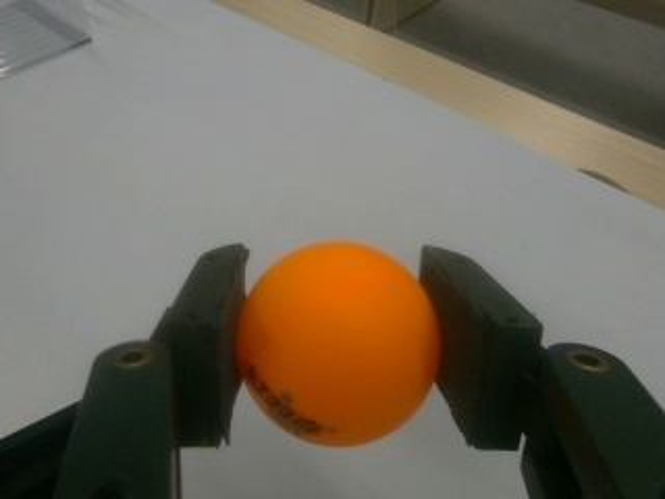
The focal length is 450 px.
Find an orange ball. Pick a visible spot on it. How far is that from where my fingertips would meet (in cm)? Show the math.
Where the fingertips would meet: pixel (325, 275), depth ≈ 11.2 cm
Orange ball: pixel (337, 335), depth ≈ 7.2 cm
Forward = object depth − fingertip depth = 7.2 − 11.2 = -4.0 cm
Right of the fingertips ≈ -0.1 cm
Down from the fingertips ≈ 0.7 cm
Straight-line distance = √(forward² + right² + down²) = √((-4.0)² + (-0.1)² + 0.7²) = 4.1 cm
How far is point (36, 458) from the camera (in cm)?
6.1
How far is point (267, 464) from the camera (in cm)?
16.0
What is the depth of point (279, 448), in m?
0.164
